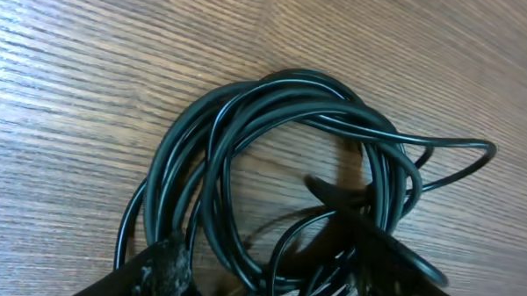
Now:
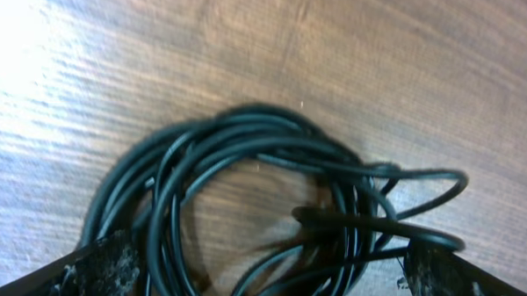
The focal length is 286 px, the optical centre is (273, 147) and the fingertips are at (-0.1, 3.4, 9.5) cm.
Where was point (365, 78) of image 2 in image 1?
[343, 50]
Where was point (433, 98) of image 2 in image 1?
[411, 72]
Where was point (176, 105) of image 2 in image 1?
[142, 78]
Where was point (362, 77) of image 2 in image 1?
[339, 49]
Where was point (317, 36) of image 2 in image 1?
[291, 4]
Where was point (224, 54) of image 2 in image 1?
[191, 23]
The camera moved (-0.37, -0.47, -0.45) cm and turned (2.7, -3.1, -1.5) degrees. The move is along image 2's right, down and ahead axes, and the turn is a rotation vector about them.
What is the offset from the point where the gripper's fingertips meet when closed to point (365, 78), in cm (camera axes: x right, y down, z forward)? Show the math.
Match in image 1: (343, 50)
Lens distortion: small
With the camera's turn undone = (343, 50) rotated by (-2.7, 3.1, 1.5) degrees = (361, 66)
Parallax in y = 66 - 78 = -12 px
Pixels from centre = 66 - 147 = -81 px
Depth = (focal length * move down - pixels from centre * move ahead) / parallax = (286 * (-0.47) - (-81) * (-0.45)) / (-12) = (-134.42 - 36.45) / (-12) = -170.87 / (-12) = 14.2 cm
Right of the camera = (x - centre x) * depth / focal length = (365 - 273) * 14.2 / 286 = 4.6 cm
Down from the camera = (y - centre y) * depth / focal length = (78 - 147) * 14.2 / 286 = -3.4 cm
Offset = (right, down, depth) - fingertips = (4.6, -3.4, 14.2) - (-0.1, 3.4, 9.5) = (4.7, -6.8, 4.7) cm
Would the fingertips close on that exact spot? no
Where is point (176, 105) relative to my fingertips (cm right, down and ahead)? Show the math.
Match in image 1: (142, 78)
Lens distortion: small
With the camera's turn undone = (142, 78) rotated by (-2.7, 3.1, 1.5) degrees = (163, 90)
Parallax in y = 90 - 105 = -15 px
Pixels from centre = 90 - 147 = -57 px
Depth = (focal length * move down - pixels from centre * move ahead) / parallax = (286 * (-0.47) - (-57) * (-0.45)) / (-15) = (-134.42 - 25.65) / (-15) = -160.07 / (-15) = 10.7 cm
Right of the camera = (x - centre x) * depth / focal length = (176 - 273) * 10.7 / 286 = -3.6 cm
Down from the camera = (y - centre y) * depth / focal length = (105 - 147) * 10.7 / 286 = -1.6 cm
Offset = (right, down, depth) - fingertips = (-3.6, -1.6, 10.7) - (-0.1, 3.4, 9.5) = (-3.5, -5.0, 1.2) cm
Would the fingertips close on that exact spot? no
